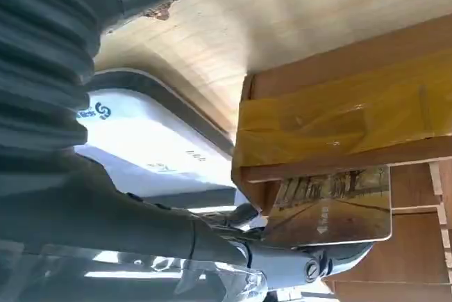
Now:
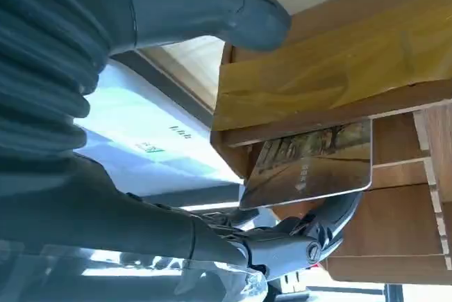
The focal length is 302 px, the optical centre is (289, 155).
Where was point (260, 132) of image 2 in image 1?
[280, 171]
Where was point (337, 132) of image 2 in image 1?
[355, 175]
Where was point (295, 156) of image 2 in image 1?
[315, 196]
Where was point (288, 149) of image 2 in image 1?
[307, 188]
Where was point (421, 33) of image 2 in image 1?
[437, 87]
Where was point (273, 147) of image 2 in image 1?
[293, 184]
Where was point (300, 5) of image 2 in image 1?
[320, 48]
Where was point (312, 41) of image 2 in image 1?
[331, 85]
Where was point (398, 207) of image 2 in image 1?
[406, 235]
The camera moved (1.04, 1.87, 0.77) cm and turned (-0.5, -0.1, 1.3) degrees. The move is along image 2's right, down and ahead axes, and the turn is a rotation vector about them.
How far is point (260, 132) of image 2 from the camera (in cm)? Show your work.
In image 1: (280, 171)
Lens distortion: small
Without the rotation = (280, 171) rotated by (0.5, 0.1, -1.3) degrees = (281, 169)
Parallax in y = 169 − 132 = 37 px
Pixels from centre = 169 − 155 = 14 px
Depth = (focal length × move down − pixels from centre × move ahead) ÷ parallax = (302 × 1.87 − 14 × 0.77) ÷ 37 = (564.74 − 10.78) ÷ 37 = 553.96 ÷ 37 = 15.0 cm
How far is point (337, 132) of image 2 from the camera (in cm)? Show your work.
In image 1: (355, 175)
Lens distortion: small
Without the rotation = (355, 175) rotated by (0.5, 0.1, -1.3) degrees = (356, 171)
Parallax in y = 171 − 132 = 39 px
Pixels from centre = 171 − 155 = 16 px
Depth = (focal length × move down − pixels from centre × move ahead) ÷ parallax = (302 × 1.87 − 16 × 0.77) ÷ 39 = (564.74 − 12.32) ÷ 39 = 552.42 ÷ 39 = 14.2 cm
